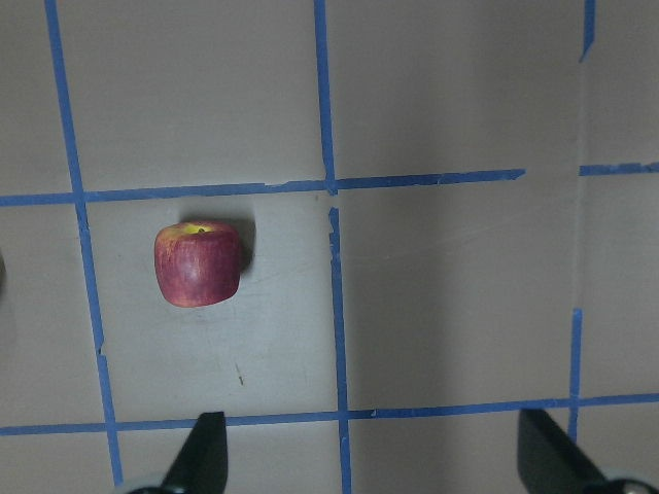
(1) The maroon apple, left of the hand or right of it?
Solution: left
(2) Robot, how far forward along the tool axis is the maroon apple from your fingertips in metres? Number only.
Solution: 0.239
